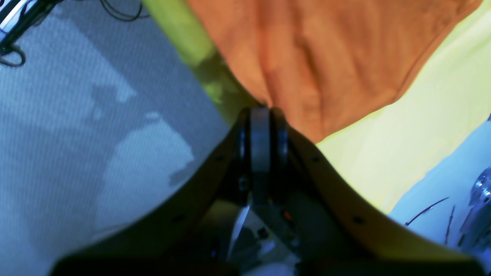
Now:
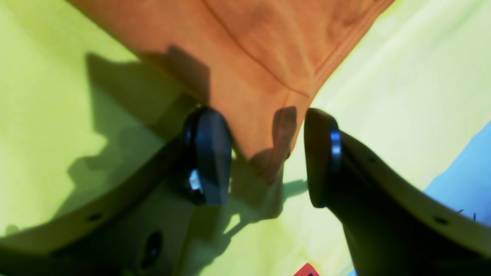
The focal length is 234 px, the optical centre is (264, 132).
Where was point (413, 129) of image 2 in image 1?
[445, 111]
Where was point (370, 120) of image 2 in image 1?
[427, 95]
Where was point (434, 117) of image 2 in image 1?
[457, 106]
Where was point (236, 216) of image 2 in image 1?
hidden
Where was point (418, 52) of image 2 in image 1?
[463, 54]
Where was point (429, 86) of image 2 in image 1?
[461, 81]
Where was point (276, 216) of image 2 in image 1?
hidden
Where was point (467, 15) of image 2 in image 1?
out of view
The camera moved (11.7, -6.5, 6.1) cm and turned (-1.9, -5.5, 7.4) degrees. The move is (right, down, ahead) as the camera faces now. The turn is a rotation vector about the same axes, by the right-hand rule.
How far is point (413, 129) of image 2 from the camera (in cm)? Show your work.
Match in image 1: (445, 111)
Lens distortion: small
Without the rotation = (445, 111) rotated by (1.9, 5.5, -7.4) degrees = (480, 74)
Parallax in x = 480 - 413 = 67 px
Pixels from centre = 480 - 264 = 216 px
Depth = (focal length * move right - pixels from centre * move ahead) / parallax = (234 * 11.7 - 216 * 6.1) / 67 = (2737.8 - 1317.6) / 67 = 1420.2 / 67 = 21.2 cm
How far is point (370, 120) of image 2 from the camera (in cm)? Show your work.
Match in image 1: (427, 95)
Lens distortion: small
Without the rotation = (427, 95) rotated by (1.9, 5.5, -7.4) degrees = (457, 60)
Parallax in x = 457 - 370 = 87 px
Pixels from centre = 457 - 264 = 193 px
Depth = (focal length * move right - pixels from centre * move ahead) / parallax = (234 * 11.7 - 193 * 6.1) / 87 = (2737.8 - 1177.3) / 87 = 1560.5 / 87 = 17.9 cm
